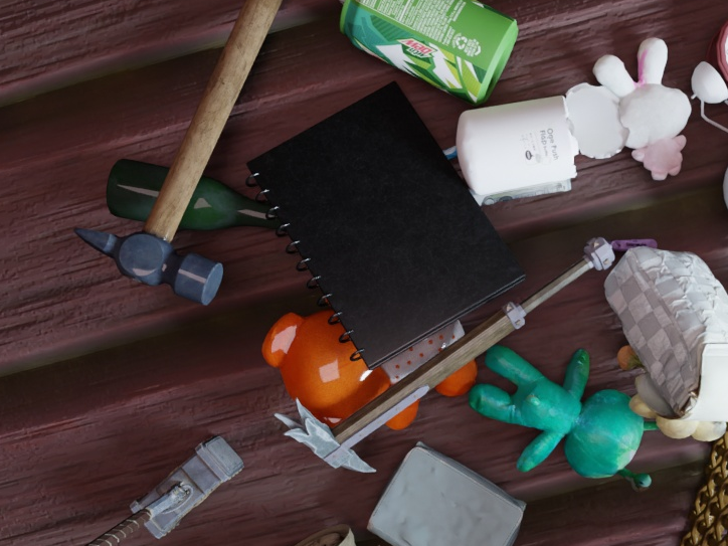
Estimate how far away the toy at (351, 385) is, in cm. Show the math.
Edges: (261, 351), (477, 372)
Physical size parallel to the image plane ≈ 20.3 cm
Size in the image = sqrt((477 - 261)^2 + (372 - 351)^2) = 217 px
Focal length ≈ 920 px
Distance from the camera = focal length * physical size / size in the image = 920 * 20.3 / 217 = 86.1 cm
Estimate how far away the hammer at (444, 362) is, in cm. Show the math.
Edges: (290, 437), (615, 257)
Physical size parallel to the image plane ≈ 32.9 cm
Size in the image = sqrt((615 - 290)^2 + (437 - 257)^2) = 372 px
Distance from the camera = focal length * physical size / size in the image = 920 * 32.9 / 372 = 81.4 cm
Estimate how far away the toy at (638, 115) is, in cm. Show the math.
Edges: (610, 54), (664, 179)
Physical size parallel to the image plane ≈ 12.6 cm
Size in the image = sqrt((664 - 610)^2 + (179 - 54)^2) = 136 px
Distance from the camera = focal length * physical size / size in the image = 920 * 12.6 / 136 = 85.2 cm
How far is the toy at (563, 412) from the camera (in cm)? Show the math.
Edges: (485, 353), (650, 484)
Physical size parallel to the image plane ≈ 19.6 cm
Size in the image = sqrt((650 - 485)^2 + (484 - 353)^2) = 211 px
Distance from the camera = focal length * physical size / size in the image = 920 * 19.6 / 211 = 85.5 cm
